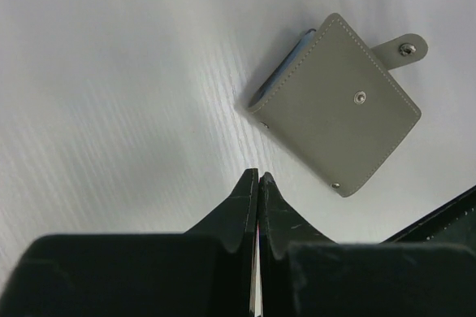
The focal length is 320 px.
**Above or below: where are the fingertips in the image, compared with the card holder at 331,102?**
In the image, the fingertips are below the card holder at 331,102.

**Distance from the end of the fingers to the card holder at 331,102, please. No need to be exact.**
I estimate 8 cm.

